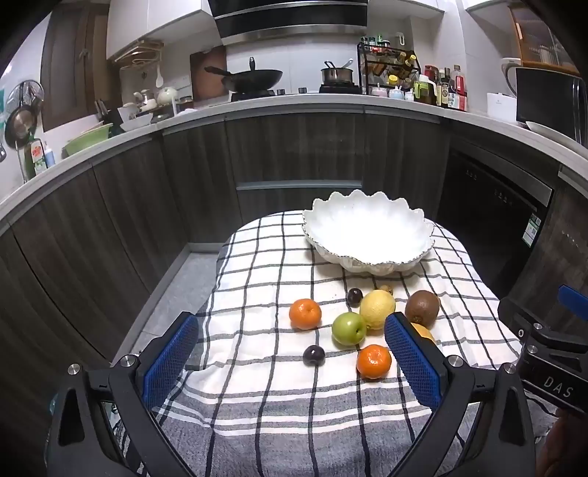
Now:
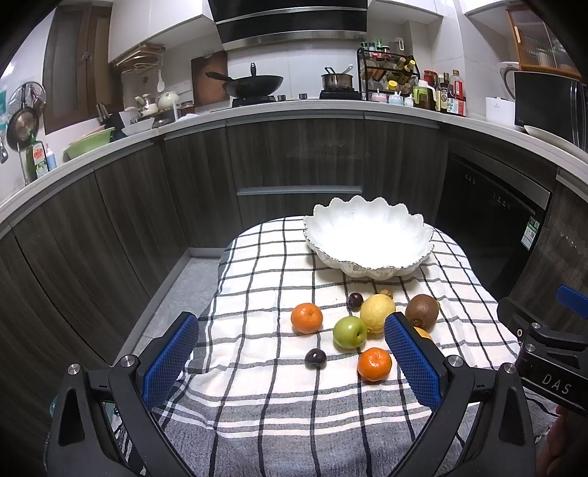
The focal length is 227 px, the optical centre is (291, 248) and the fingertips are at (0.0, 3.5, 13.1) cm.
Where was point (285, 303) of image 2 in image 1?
[284, 299]
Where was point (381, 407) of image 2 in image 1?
[380, 405]
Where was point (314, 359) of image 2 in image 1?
[312, 356]
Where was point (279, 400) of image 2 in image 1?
[276, 397]
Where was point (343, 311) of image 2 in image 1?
[342, 307]
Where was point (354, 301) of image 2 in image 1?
[353, 296]
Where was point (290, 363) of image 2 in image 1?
[289, 360]
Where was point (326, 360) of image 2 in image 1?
[325, 357]
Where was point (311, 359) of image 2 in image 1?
[309, 356]
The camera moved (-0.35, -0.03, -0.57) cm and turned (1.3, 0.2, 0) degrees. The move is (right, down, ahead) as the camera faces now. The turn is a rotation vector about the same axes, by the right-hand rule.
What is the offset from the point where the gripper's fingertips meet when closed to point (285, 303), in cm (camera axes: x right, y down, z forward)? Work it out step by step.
Match in image 1: (284, 299)
Lens distortion: small
Corrected for the turn = (284, 299) rotated by (-1.3, -0.2, 0) degrees = (283, 304)
Shift in x = 283 - 285 = -2 px, too small to triangulate
Estimated depth ≈ 38.3 cm
Right of the camera ≈ -1.0 cm
Down from the camera ≈ 9.5 cm
From the fingertips = (right, down, depth) - fingertips = (-1.0, 9.5, 38.3) - (0.0, 3.5, 13.1) = (-1.0, 6.0, 25.2) cm
Is that point where the fingertips would close? no
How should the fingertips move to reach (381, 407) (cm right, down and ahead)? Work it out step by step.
Match in image 1: (380, 405)
Lens distortion: too large to triangulate
Estimated depth ≈ 21.5 cm
Right of the camera ≈ 11.2 cm
Down from the camera ≈ 19.8 cm
From the fingertips = (right, down, depth) - fingertips = (11.2, 19.8, 21.5) - (0.0, 3.5, 13.1) = (11.2, 16.3, 8.4) cm
Is that point where the fingertips would close? no
